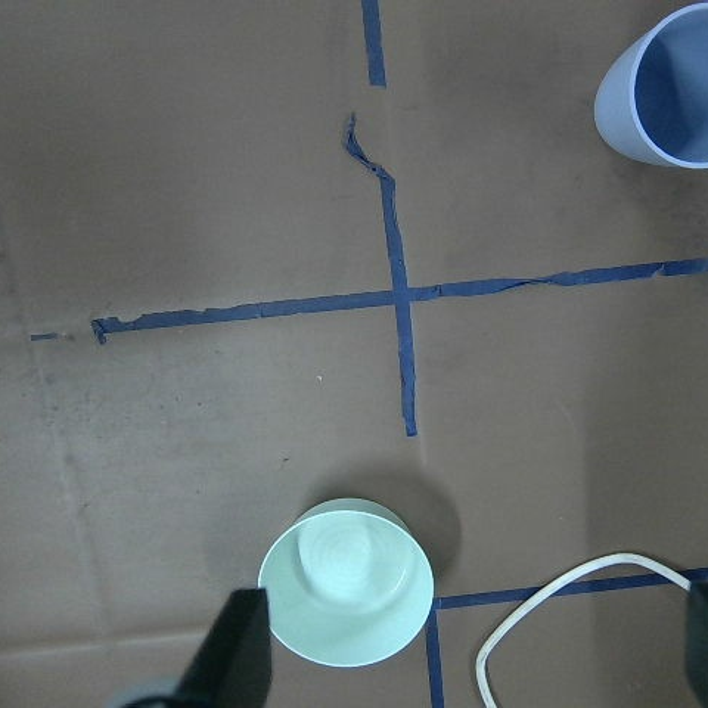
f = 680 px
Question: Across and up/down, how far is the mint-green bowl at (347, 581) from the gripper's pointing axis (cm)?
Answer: left: 7.0cm, down: 14.3cm

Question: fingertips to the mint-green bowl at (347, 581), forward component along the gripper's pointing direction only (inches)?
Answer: approx. 13.2in

